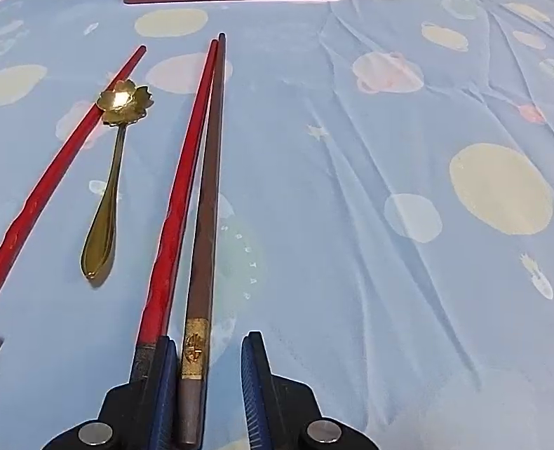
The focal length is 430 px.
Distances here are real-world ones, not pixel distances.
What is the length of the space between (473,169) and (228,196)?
0.108 meters

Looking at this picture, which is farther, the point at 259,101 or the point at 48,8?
the point at 48,8

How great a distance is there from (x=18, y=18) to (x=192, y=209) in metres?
0.330

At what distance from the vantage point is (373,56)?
9.51 inches

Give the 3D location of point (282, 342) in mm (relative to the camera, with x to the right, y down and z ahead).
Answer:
(2, 35, 127)

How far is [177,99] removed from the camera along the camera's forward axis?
0.695 ft

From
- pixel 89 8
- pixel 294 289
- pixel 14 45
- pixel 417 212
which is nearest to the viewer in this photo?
pixel 294 289

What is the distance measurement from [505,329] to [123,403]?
0.391 feet

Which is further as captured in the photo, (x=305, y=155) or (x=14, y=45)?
(x=14, y=45)

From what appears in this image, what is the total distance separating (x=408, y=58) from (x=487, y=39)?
88mm

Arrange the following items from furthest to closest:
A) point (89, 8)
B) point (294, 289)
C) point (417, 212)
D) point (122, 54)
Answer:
point (89, 8) → point (122, 54) → point (417, 212) → point (294, 289)

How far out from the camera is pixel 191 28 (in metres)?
0.271

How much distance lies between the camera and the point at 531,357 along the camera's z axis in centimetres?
12.2

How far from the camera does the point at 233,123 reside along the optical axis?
7.76 inches

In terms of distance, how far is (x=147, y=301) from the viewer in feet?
0.441

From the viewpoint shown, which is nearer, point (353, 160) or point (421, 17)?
point (353, 160)

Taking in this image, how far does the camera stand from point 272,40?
10.03 inches

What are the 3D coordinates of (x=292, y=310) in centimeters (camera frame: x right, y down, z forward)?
(0.5, 2.7, 13.4)

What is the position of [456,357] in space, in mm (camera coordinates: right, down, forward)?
(57, 40, 123)

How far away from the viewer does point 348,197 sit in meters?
0.166

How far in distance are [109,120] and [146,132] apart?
0.023 m

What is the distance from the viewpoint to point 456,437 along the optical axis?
0.349 feet

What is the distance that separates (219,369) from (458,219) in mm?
106
